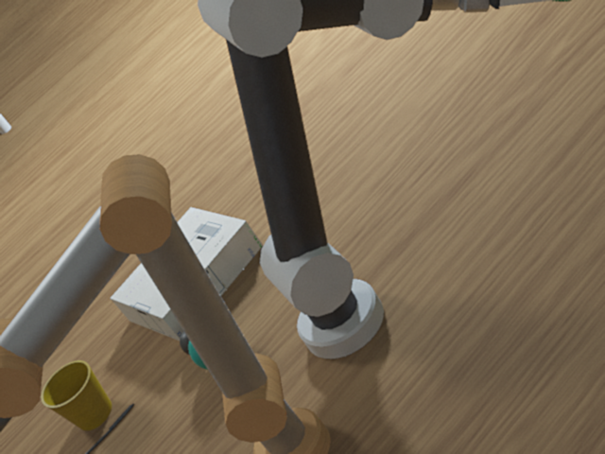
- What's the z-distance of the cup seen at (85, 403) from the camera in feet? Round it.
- approx. 5 feet
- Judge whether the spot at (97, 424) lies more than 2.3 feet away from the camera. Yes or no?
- yes
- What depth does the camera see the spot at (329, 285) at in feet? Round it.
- approx. 5 feet
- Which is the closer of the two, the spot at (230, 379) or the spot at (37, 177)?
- the spot at (230, 379)
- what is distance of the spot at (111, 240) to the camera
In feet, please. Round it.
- approx. 4 feet
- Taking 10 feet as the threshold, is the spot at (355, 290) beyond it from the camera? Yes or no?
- no
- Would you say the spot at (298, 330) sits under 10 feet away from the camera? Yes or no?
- yes
